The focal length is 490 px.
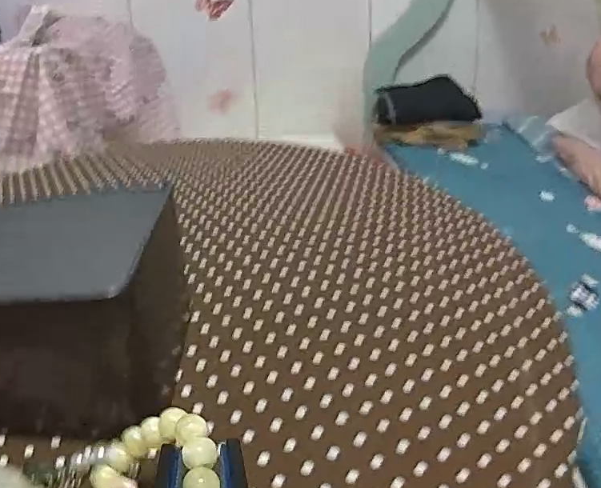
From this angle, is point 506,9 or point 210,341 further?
point 506,9

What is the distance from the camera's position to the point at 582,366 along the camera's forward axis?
64.5 cm

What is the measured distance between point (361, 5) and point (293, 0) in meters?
0.234

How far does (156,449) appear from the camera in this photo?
0.124 m

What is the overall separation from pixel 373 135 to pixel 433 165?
1.104 ft

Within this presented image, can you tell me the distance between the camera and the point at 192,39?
160.5cm

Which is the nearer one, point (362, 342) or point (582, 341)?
point (362, 342)

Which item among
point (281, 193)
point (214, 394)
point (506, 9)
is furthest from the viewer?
point (506, 9)

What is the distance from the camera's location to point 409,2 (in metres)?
1.596

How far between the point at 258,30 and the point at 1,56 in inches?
37.02

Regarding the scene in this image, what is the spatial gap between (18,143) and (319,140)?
3.463 feet

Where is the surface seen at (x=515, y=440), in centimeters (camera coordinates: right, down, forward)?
(9.0, 7.2, 17.5)

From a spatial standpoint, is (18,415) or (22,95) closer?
(18,415)

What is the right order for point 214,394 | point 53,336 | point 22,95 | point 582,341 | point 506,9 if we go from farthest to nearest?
point 506,9 → point 22,95 → point 582,341 → point 214,394 → point 53,336

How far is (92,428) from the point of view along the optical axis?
0.552 ft

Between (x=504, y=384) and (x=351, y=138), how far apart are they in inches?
66.68

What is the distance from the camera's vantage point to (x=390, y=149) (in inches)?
59.97

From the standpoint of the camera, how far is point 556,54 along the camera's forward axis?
1666 millimetres

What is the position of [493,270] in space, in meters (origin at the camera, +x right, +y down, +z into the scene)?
(0.120, 0.012, 0.292)

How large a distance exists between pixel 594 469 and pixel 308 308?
19.72 inches

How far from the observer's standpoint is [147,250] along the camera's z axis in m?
0.172

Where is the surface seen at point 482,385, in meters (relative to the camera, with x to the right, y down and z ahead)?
(0.083, 0.058, 0.203)

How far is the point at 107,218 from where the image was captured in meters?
0.194
